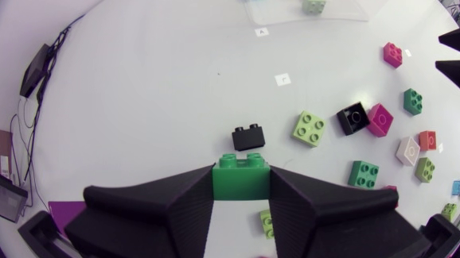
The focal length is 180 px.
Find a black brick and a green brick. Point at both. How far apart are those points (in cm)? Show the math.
Black brick: at (248, 136), depth ≈ 18.2 cm
Green brick: at (241, 180), depth ≈ 9.6 cm
Offset across the image ≈ 1.9 cm
Depth offset = 18.2 - 9.6 = 8.6 cm
Distance = √(offset across the image² + depth offset²) = √(1.9² + 8.6²) = 8.8 cm
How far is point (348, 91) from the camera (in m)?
0.21
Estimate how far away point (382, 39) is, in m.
0.23
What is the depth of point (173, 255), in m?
0.04
